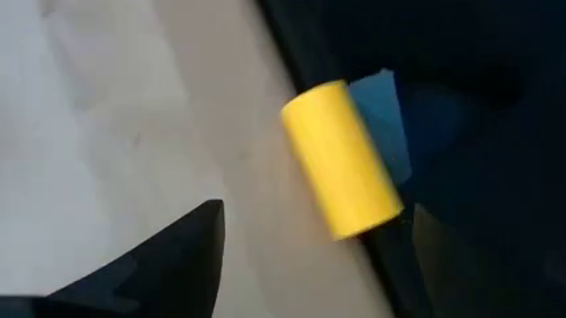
the spot at column 223, row 1 camera depth (centimetres) = 21
the yellow cylinder at column 338, row 158 camera depth (centimetres) = 18
the spot at column 166, row 72 camera depth (centimetres) = 19
